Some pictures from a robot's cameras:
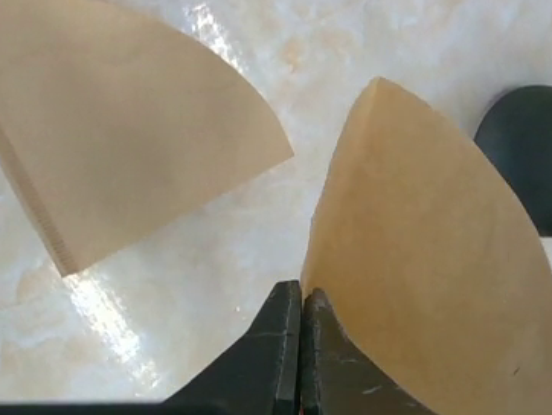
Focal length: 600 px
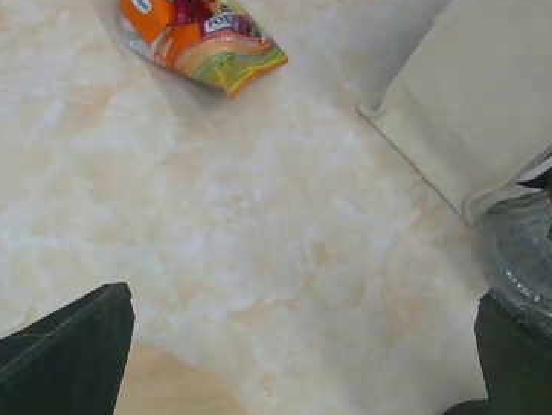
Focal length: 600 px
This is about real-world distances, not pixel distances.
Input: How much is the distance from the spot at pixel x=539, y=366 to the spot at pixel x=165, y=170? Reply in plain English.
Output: ~37.0 centimeters
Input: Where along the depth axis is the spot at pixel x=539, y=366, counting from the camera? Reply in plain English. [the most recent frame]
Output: It's roughly 10.5 centimeters from the lens.
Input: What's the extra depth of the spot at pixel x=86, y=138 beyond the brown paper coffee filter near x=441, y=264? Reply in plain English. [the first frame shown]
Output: Approximately 8.7 centimeters.
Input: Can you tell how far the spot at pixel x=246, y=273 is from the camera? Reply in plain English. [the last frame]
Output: It's roughly 42.6 centimeters from the lens.
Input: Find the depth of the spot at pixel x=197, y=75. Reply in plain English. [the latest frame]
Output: 45.9 centimeters or so.
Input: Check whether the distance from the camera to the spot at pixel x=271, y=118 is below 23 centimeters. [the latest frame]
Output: nope
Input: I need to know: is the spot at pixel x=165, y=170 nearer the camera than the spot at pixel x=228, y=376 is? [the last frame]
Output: nope
